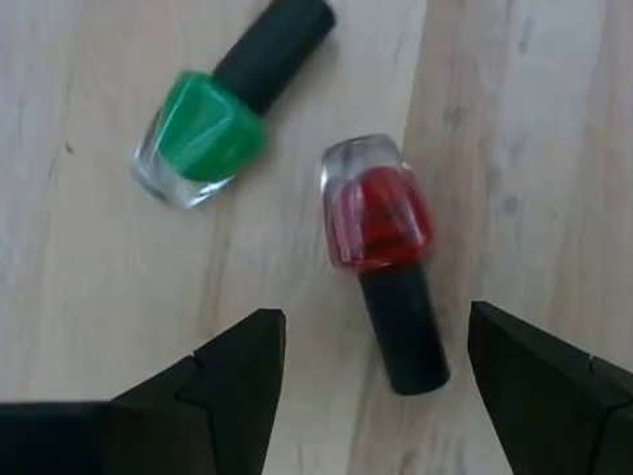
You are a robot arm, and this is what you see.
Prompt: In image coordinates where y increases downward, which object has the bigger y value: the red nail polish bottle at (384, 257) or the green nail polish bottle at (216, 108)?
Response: The red nail polish bottle.

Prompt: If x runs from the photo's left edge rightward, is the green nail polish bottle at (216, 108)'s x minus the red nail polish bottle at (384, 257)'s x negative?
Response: Yes.

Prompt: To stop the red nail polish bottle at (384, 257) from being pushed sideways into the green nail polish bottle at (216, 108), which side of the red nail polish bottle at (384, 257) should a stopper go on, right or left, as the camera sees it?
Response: Left.

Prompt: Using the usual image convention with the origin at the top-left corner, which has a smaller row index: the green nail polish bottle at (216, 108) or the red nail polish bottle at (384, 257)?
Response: The green nail polish bottle.

